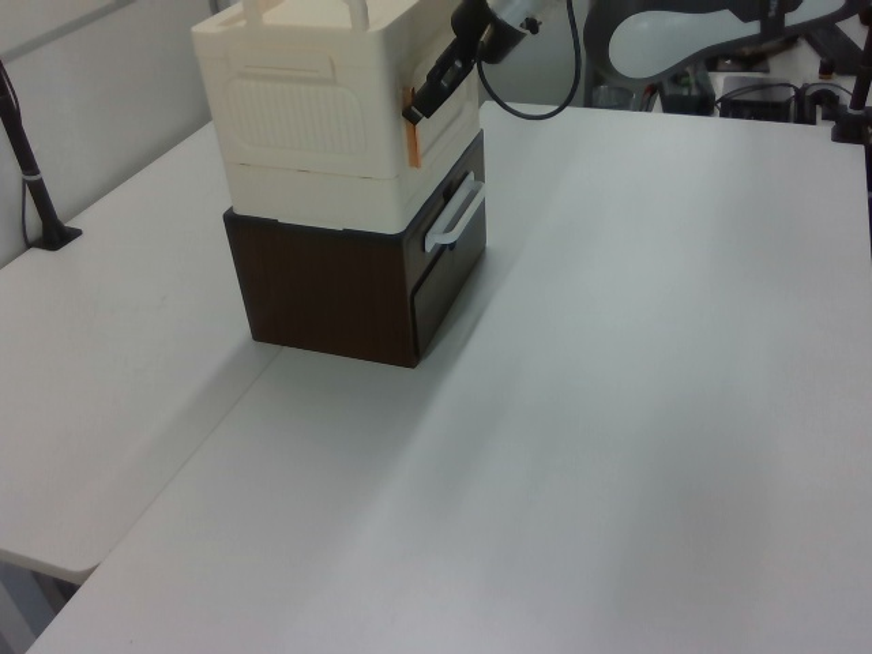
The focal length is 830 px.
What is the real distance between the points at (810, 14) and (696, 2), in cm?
10.2
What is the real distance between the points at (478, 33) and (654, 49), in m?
0.20
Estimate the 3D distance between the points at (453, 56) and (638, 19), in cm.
22.3
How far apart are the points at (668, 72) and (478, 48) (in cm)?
20.5
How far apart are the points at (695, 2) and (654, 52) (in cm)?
5.3
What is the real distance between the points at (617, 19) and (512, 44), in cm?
15.9
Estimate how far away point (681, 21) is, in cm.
74.0
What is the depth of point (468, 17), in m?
0.87
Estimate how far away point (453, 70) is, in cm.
89.5
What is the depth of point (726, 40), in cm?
75.6
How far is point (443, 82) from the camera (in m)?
0.89
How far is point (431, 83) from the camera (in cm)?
89.3
